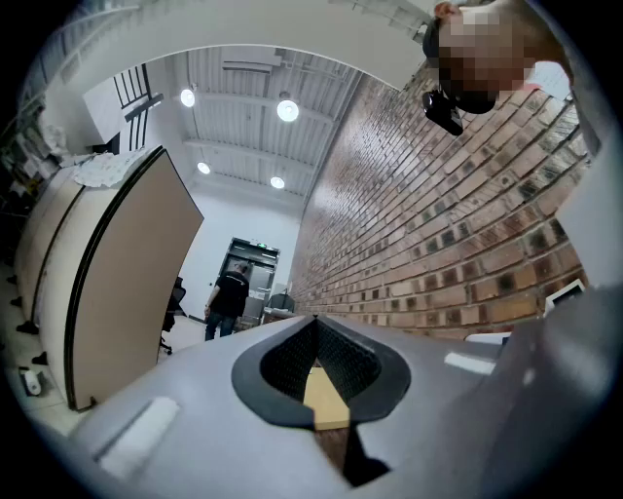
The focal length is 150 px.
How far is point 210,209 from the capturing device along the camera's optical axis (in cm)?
478.5

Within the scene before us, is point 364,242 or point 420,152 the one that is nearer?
point 420,152

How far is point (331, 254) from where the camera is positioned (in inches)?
55.23

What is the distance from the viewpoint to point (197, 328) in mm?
2702

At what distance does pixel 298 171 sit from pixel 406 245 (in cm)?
515.8

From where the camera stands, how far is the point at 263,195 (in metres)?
5.564

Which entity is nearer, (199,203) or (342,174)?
(342,174)

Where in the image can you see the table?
[326,401]

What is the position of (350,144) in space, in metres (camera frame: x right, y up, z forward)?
(0.508, 1.345, 1.658)

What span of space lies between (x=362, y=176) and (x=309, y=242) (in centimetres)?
171.6

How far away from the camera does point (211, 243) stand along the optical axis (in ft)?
14.630

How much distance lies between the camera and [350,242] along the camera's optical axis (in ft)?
3.475

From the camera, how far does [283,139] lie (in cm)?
390.0

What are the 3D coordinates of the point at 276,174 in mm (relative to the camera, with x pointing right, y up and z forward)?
(-1313, 2723, 5098)

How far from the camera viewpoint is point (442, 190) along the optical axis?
0.393 meters

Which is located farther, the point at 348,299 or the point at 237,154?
the point at 237,154

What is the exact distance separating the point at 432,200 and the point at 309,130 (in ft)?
14.798

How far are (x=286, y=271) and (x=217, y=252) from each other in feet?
8.008
